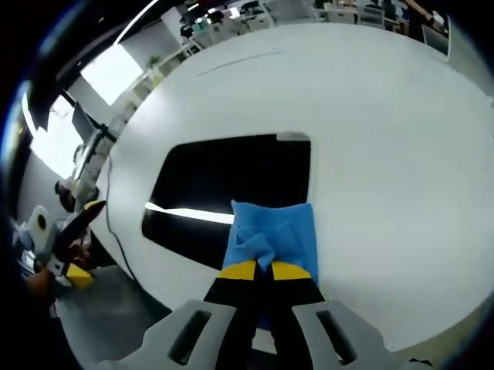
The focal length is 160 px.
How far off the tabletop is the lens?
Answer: 14.0 centimetres
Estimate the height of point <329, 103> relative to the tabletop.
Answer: 0.0 centimetres
